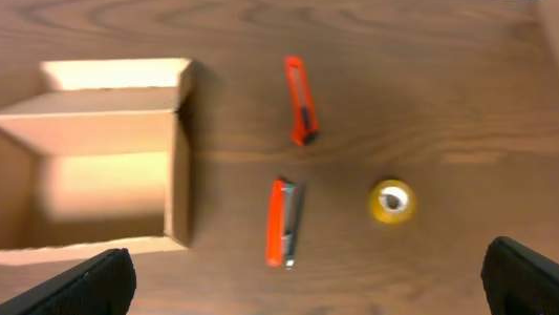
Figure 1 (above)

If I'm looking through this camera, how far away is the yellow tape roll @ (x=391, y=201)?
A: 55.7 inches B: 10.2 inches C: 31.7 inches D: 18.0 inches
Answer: D
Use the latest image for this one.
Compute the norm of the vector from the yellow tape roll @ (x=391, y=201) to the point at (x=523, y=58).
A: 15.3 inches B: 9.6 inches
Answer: A
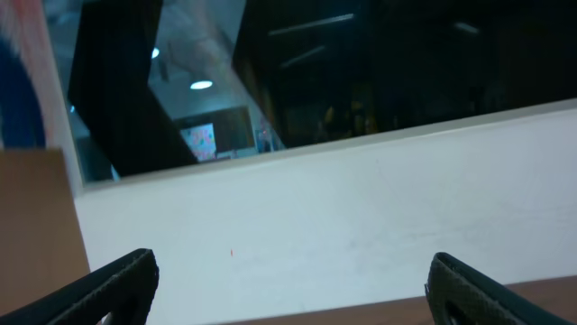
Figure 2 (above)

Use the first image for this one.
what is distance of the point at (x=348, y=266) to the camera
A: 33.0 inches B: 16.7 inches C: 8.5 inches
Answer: B
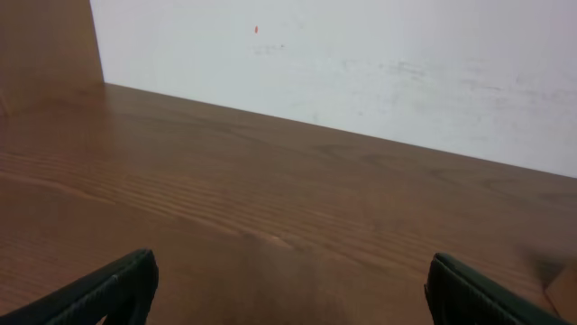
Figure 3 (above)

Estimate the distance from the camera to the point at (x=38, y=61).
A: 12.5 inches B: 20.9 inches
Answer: B
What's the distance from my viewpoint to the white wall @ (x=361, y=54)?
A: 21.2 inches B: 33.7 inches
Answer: A
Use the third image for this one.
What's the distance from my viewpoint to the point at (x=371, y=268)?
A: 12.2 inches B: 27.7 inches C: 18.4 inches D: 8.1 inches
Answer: A
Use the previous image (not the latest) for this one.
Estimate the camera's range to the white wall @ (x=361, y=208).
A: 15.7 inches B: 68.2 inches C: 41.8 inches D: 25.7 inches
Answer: D
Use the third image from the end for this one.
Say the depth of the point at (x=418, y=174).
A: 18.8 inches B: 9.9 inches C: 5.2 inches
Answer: A
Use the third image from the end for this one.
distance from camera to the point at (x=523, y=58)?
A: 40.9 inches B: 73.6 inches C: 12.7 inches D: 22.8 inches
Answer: D
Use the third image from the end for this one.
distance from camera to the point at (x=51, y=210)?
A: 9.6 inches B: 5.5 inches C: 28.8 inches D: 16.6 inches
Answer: D
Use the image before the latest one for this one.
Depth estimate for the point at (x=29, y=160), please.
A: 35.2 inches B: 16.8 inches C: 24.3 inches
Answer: C
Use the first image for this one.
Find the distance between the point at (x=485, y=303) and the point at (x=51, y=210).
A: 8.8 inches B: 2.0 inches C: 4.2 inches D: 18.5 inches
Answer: D
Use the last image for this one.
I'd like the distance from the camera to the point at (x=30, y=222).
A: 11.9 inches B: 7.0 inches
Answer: A
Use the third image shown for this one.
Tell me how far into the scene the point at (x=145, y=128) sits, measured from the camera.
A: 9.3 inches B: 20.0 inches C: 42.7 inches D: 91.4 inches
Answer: B
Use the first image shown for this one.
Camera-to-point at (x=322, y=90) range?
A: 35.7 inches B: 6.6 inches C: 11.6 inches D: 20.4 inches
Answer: D
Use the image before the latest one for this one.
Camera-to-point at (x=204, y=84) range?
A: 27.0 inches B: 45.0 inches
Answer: A
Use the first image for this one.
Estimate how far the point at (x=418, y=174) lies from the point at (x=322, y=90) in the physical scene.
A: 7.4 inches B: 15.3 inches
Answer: A
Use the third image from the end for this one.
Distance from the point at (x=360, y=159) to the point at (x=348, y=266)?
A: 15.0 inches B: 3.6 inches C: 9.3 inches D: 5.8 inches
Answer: D
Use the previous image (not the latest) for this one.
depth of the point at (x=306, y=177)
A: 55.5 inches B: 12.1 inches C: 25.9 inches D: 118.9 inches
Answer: C
